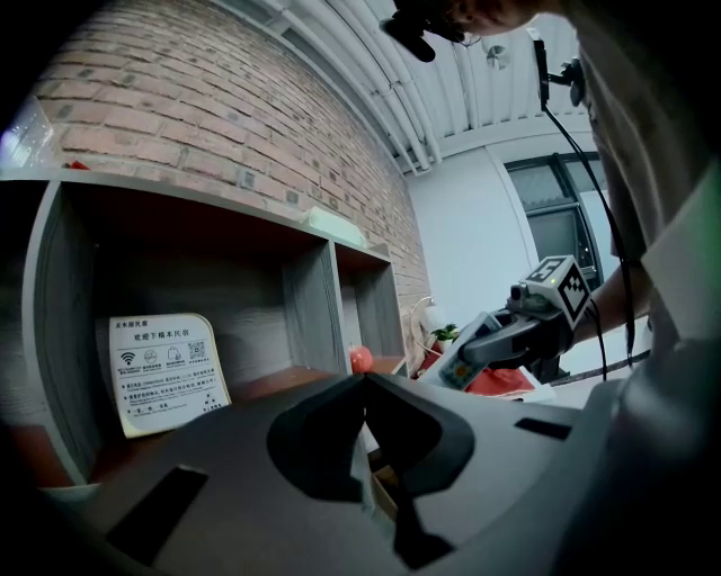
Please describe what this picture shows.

A gripper's dark fingers are seen in front of a grey shelf holding a printed sign, with a brick wall behind it and a person at the right holding another device.

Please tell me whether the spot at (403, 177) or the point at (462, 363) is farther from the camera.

The spot at (403, 177) is the farther one.

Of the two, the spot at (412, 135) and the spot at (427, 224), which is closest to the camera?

The spot at (412, 135) is in front.

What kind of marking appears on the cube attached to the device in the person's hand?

Black-and-white square marker patterns

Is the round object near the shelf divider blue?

No, the round object near the shelf divider is red.

